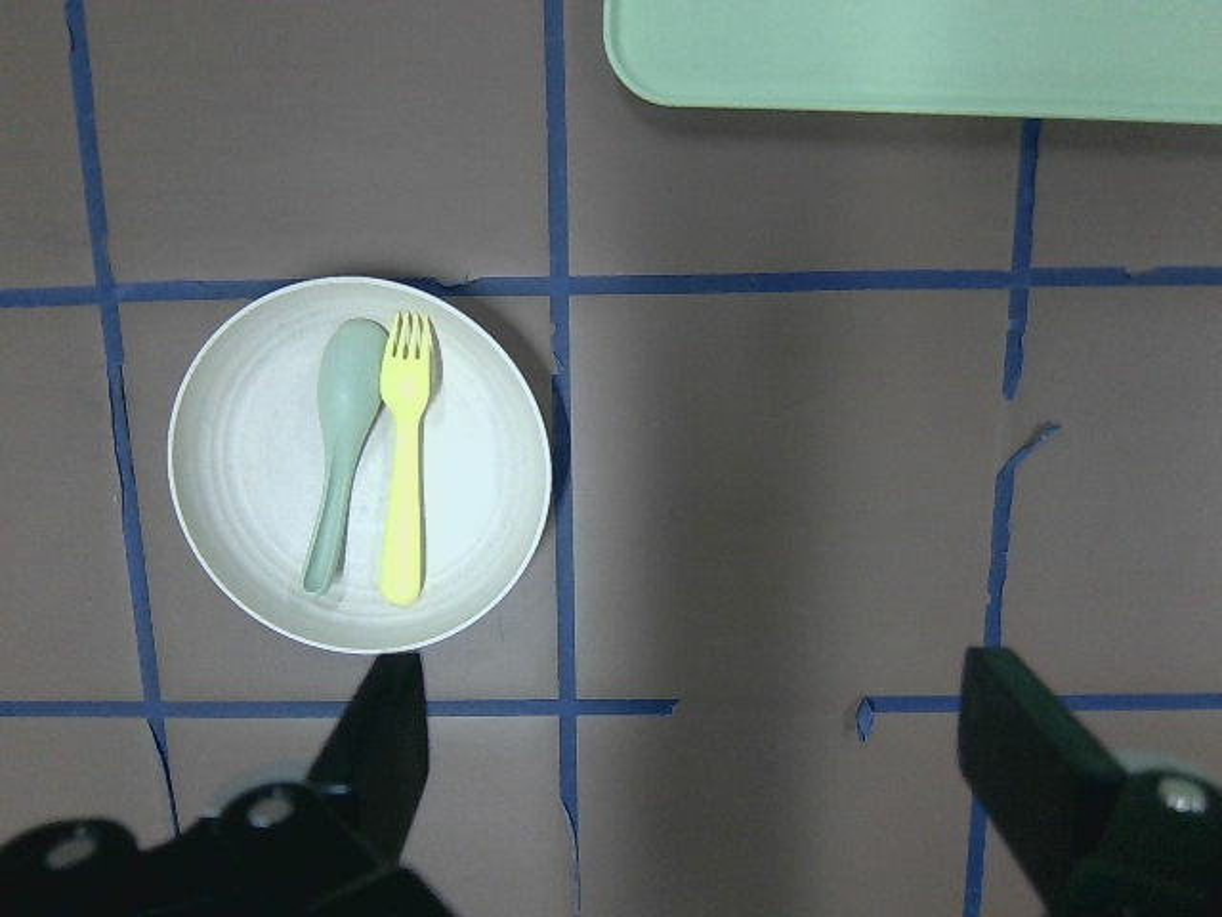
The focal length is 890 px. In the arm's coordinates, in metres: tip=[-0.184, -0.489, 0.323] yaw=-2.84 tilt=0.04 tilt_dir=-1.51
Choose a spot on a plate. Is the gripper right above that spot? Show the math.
Plate: pixel (243, 421)
Spot straight below the gripper: (656, 426)
Error right in the image ≈ -0.224 m
Error up in the image ≈ 0.007 m
Image right, in the arm's axes = (cos(yaw), sin(yaw)) = (cos(-2.84), sin(-2.84)) = (-0.955, -0.297)
Image up, in the arm's axes = (-sin(yaw), cos(yaw)) = (0.297, -0.955)
Move = error right × image right + error up × image up = -0.224 × (-0.955, -0.297) + 0.007 × (0.297, -0.955) = (0.216, 0.060) m
Target = tip + move = (-0.184, -0.489) + (0.216, 0.060) = (0.032, -0.429) m
Distance to move = √(0.216² + 0.060²) = 0.224 m
Lined up (within 0.02 m)? 0.224 ≥ 0.02, so no
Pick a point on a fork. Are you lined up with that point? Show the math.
Fork: pixel (405, 383)
Spot straight below the gripper: (656, 426)
Error right in the image ≈ -0.130 m
Error up in the image ≈ 0.028 m
Image right, in the arm's axes = (cos(yaw), sin(yaw)) = (cos(-2.84), sin(-2.84)) = (-0.955, -0.297)
Image up, in the arm's axes = (-sin(yaw), cos(yaw)) = (0.297, -0.955)
Move = error right × image right + error up × image up = -0.130 × (-0.955, -0.297) + 0.028 × (0.297, -0.955) = (0.132, 0.012) m
Target = tip + move = (-0.184, -0.489) + (0.132, 0.012) = (-0.052, -0.477) m
Distance to move = √(0.132² + 0.012²) = 0.133 m
Lined up (within 0.02 m)? 0.133 ≥ 0.02, so no
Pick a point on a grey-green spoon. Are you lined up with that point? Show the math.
Grey-green spoon: pixel (350, 400)
Spot straight below the gripper: (656, 426)
Error right in the image ≈ -0.159 m
Error up in the image ≈ 0.019 m
Image right, in the arm's axes = (cos(yaw), sin(yaw)) = (cos(-2.84), sin(-2.84)) = (-0.955, -0.297)
Image up, in the arm's axes = (-sin(yaw), cos(yaw)) = (0.297, -0.955)
Move = error right × image right + error up × image up = -0.159 × (-0.955, -0.297) + 0.019 × (0.297, -0.955) = (0.157, 0.029) m
Target = tip + move = (-0.184, -0.489) + (0.157, 0.029) = (-0.027, -0.460) m
Distance to move = √(0.157² + 0.029²) = 0.160 m
Lined up (within 0.02 m)? 0.160 ≥ 0.02, so no
